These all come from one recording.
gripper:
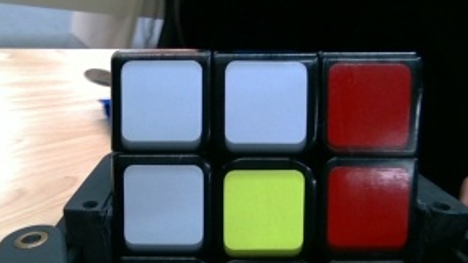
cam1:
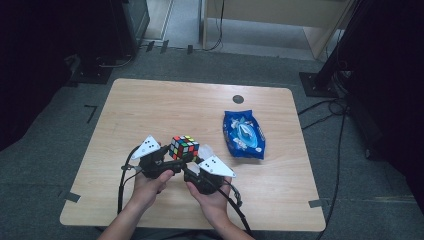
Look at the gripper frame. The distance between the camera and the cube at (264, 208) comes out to 7.2 centimeters.
